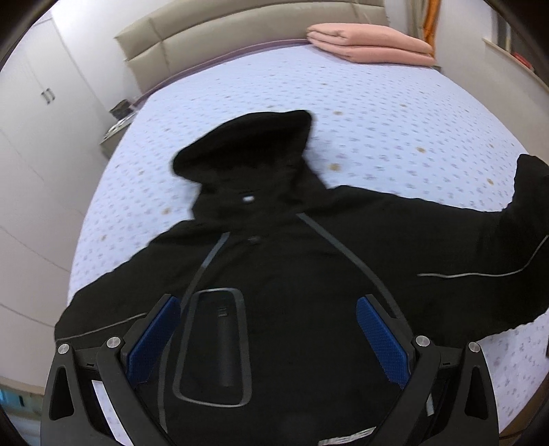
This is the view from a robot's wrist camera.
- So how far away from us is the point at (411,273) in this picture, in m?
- It's roughly 0.219 meters from the lens.
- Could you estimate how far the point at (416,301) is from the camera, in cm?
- Its depth is about 20.2 centimeters.
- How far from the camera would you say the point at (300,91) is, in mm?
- Around 526 millimeters.
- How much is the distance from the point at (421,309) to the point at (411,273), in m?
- About 0.048 meters.
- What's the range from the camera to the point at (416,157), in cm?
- About 33.7 centimeters from the camera.
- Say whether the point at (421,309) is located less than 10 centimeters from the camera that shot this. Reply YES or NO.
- NO.
